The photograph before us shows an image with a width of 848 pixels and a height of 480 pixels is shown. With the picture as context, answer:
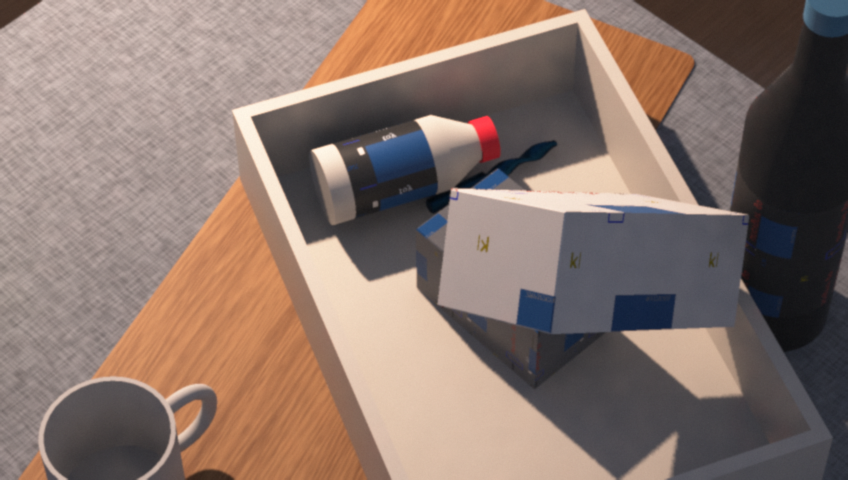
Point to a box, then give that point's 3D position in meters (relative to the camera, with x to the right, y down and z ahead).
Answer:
(591, 261), at (0.096, 0.012, 1.285)

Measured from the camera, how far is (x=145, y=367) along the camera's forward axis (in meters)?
1.49

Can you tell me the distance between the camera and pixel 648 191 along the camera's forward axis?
1.53 m

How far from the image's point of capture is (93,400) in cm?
139.8

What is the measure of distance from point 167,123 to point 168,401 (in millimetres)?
296

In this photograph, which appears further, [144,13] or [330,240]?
[144,13]

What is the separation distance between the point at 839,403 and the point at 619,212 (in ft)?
0.87

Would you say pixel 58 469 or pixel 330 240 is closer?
pixel 58 469

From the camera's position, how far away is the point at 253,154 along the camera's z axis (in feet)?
4.92

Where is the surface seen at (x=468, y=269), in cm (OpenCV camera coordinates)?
(2.6, 1.7, 131.4)

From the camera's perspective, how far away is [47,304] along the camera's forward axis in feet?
4.99

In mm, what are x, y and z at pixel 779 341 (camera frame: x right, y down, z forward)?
(235, 67, 1483)

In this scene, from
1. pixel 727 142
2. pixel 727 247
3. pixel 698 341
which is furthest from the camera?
pixel 727 142

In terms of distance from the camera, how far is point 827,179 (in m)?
1.35

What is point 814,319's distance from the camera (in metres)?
1.48

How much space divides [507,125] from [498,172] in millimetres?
117

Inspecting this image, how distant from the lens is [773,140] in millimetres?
1345

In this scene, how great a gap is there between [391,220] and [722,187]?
0.23m
